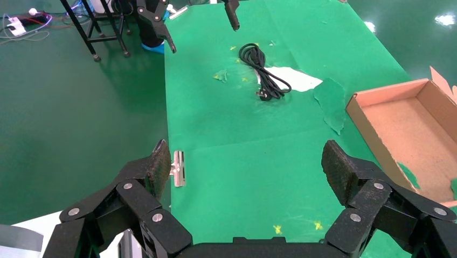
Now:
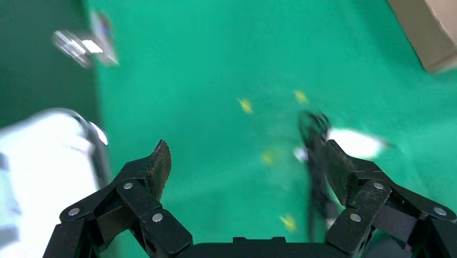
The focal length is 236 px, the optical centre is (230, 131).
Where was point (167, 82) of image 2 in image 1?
[225, 211]
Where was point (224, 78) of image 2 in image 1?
[267, 212]
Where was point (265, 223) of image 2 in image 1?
out of view
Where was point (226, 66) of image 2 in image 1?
[268, 203]
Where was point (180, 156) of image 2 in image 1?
out of view
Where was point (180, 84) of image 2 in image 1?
[234, 214]
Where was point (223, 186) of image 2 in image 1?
out of view
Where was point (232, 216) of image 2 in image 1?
out of view
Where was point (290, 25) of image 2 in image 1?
[312, 177]
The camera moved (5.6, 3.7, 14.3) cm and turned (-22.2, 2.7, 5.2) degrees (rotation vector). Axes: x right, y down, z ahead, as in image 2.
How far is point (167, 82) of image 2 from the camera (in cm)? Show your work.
In image 1: (225, 211)
Lens distortion: small
Without the rotation = (225, 211) rotated by (22.2, -2.7, -5.2) degrees = (217, 117)
Parallax in x = 217 − 167 = 50 px
Pixels from centre = 217 − 230 = -13 px
Depth = (focal length × move right − pixels from centre × move ahead) ÷ parallax = (236 × 5.6 − (-13) × 14.3) ÷ 50 = (1321.6 − (-185.9)) ÷ 50 = 1507.5 ÷ 50 = 30.1 cm
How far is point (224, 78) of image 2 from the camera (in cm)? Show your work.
In image 1: (267, 212)
Lens distortion: small
Without the rotation = (267, 212) rotated by (22.2, -2.7, -5.2) degrees = (257, 115)
Parallax in y = 115 − 78 = 37 px
Pixels from centre = 115 − 131 = -16 px
Depth = (focal length × move down − pixels from centre × move ahead) ÷ parallax = (236 × 3.7 − (-16) × 14.3) ÷ 37 = (873.2 − (-228.8)) ÷ 37 = 1102 ÷ 37 = 29.8 cm
